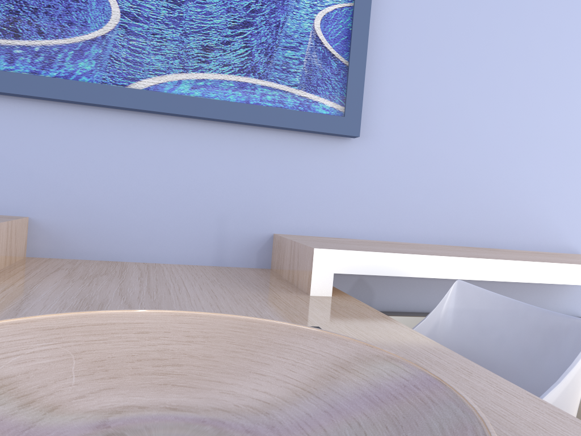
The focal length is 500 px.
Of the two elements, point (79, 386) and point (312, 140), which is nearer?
point (79, 386)

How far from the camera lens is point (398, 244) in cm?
169

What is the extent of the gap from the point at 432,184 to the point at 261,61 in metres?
0.77

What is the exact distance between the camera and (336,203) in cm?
178

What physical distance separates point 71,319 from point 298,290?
0.82 meters

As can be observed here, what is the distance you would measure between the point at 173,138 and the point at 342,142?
1.91 ft

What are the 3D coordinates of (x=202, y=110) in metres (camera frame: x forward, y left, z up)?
(1.57, 0.27, 0.34)

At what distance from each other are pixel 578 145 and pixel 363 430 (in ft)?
6.56

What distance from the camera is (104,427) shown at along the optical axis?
454 mm

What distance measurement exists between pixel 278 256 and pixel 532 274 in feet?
2.50

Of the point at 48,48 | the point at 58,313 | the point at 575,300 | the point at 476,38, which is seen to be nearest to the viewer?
the point at 58,313

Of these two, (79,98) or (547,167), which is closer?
(79,98)

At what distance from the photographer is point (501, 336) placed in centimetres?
115

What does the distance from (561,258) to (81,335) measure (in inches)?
64.8

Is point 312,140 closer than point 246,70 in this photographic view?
No

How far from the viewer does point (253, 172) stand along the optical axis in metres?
1.70

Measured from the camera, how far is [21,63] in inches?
56.6

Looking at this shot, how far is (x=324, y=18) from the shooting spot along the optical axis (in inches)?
65.4

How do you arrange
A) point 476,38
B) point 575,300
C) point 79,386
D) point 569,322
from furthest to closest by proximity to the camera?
point 575,300 > point 476,38 > point 569,322 > point 79,386

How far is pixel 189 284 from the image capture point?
1297 millimetres

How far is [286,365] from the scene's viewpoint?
1.83 feet

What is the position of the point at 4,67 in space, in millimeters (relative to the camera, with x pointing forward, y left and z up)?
(1428, 811, 428)

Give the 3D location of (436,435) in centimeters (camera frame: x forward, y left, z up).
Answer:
(38, -11, -16)
